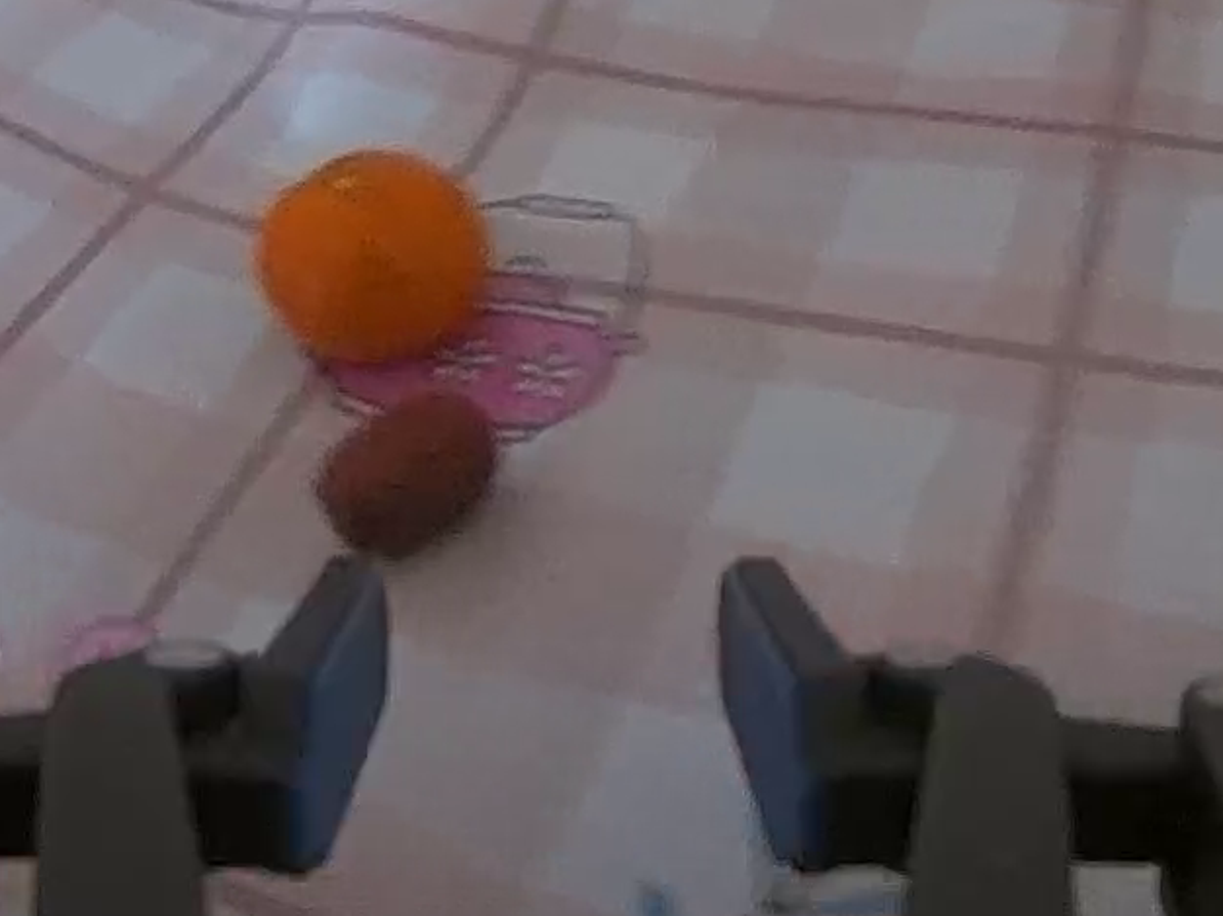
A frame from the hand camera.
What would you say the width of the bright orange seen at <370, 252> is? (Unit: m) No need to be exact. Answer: Around 0.04 m
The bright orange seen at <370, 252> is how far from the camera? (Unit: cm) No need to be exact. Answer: Around 25 cm
